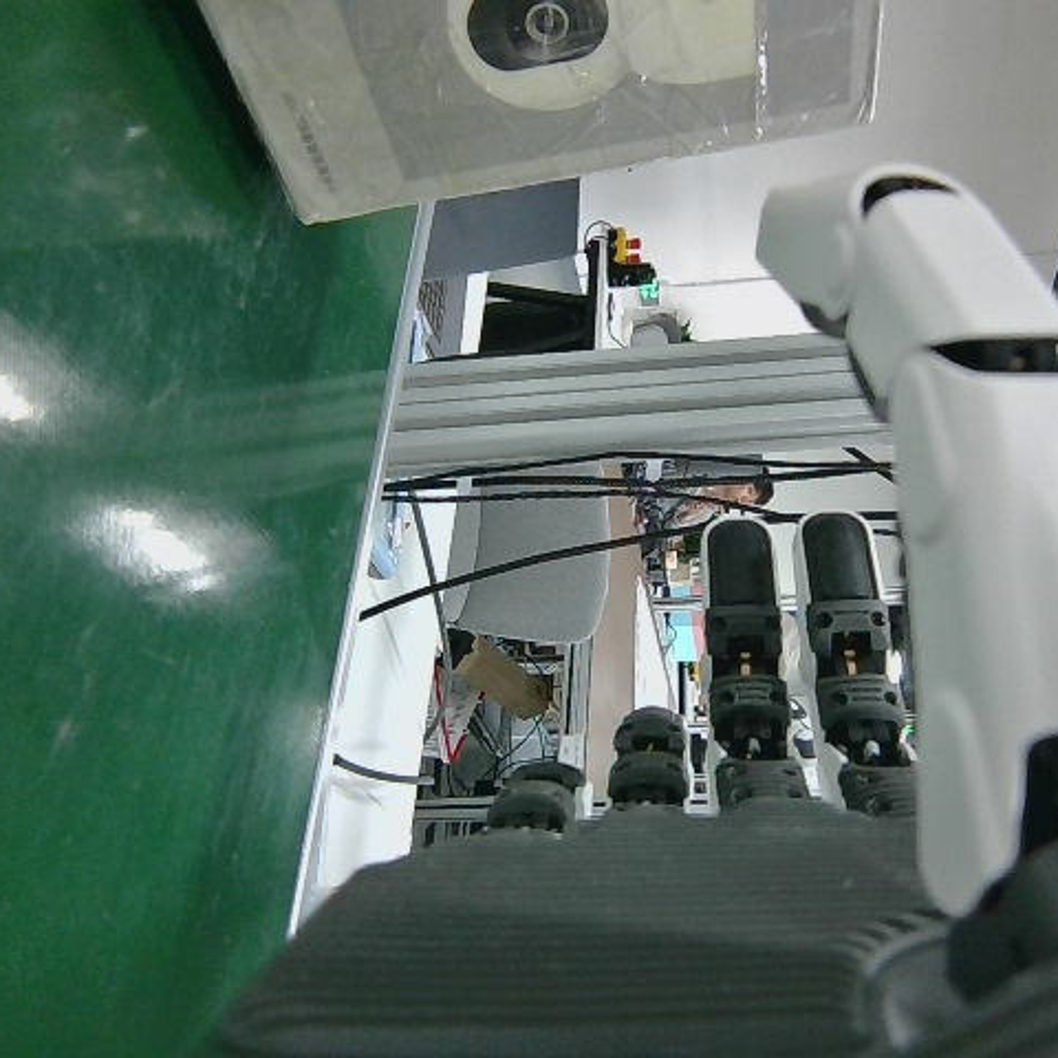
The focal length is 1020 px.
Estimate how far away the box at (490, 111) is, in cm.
27.8
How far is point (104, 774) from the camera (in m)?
0.206
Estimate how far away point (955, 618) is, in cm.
10.3
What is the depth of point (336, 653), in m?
0.326
